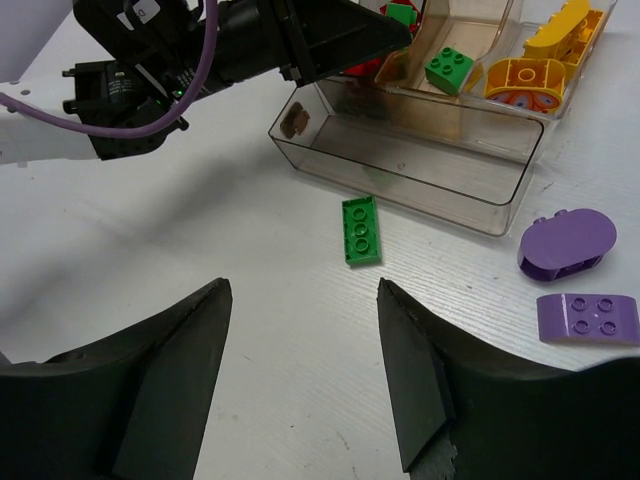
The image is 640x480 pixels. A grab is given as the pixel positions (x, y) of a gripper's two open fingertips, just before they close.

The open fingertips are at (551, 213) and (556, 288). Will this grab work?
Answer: Yes

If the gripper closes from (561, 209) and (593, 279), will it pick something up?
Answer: Yes

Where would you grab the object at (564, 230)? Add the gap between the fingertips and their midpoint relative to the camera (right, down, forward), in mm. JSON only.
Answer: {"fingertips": [[551, 211], [565, 290]], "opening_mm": 66, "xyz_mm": [186, 3, 304]}

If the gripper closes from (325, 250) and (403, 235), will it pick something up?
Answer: Yes

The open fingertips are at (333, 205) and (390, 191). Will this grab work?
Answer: No

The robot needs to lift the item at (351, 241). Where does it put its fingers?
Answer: [[336, 242], [391, 233]]

